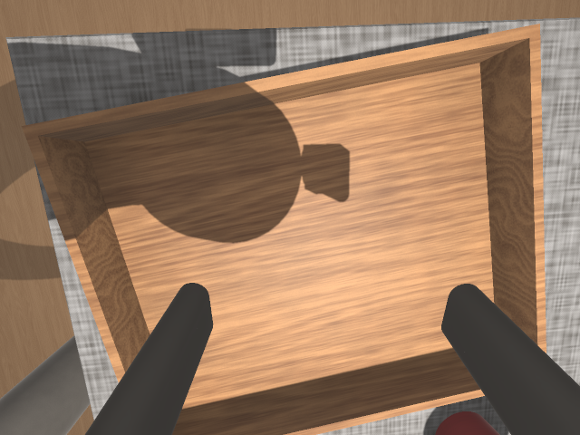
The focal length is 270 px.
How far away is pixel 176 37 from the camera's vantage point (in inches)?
6.76

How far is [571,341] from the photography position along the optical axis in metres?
0.233

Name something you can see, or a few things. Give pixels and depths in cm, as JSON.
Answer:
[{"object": "tray", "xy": [314, 227], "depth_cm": 19.7}]

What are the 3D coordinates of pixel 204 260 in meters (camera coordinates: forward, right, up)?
(0.196, -0.061, -0.031)

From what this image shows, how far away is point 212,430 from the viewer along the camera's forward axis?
0.199 meters

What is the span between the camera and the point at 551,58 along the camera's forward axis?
189 millimetres

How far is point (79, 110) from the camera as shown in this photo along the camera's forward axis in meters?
0.176

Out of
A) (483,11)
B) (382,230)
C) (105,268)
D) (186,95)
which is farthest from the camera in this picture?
(483,11)

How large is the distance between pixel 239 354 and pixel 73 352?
34.7 centimetres

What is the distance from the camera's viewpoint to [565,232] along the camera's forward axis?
8.41 inches

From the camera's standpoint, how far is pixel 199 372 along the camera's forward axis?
0.697 feet

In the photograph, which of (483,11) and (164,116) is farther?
(483,11)

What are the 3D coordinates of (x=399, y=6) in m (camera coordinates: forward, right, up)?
(0.932, 0.372, 0.718)

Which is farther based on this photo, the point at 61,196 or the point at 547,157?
the point at 547,157

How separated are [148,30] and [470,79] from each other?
3.481ft

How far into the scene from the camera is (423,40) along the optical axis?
0.181 meters

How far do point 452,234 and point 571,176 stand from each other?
99mm

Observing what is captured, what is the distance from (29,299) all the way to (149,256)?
4.134ft
